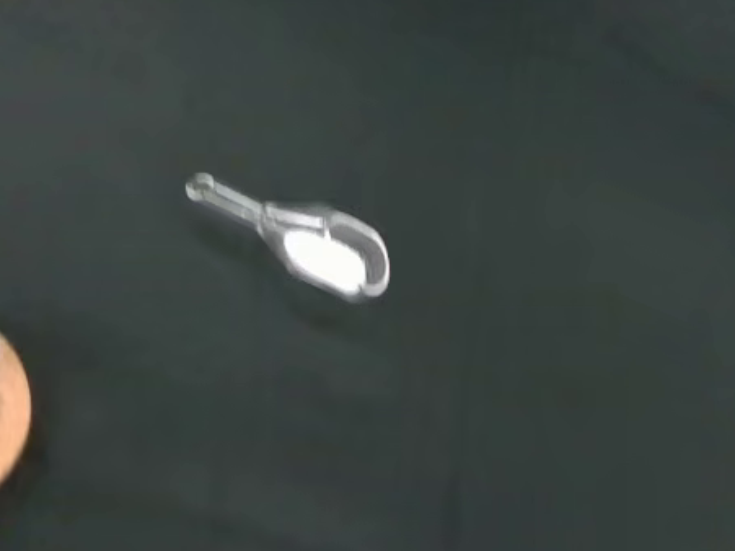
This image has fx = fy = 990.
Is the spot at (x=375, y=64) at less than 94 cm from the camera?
yes
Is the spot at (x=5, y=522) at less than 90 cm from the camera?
yes
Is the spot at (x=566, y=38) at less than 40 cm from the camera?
no
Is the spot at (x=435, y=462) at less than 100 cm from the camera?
yes
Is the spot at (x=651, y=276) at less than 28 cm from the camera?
no
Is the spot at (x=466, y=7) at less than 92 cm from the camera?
yes
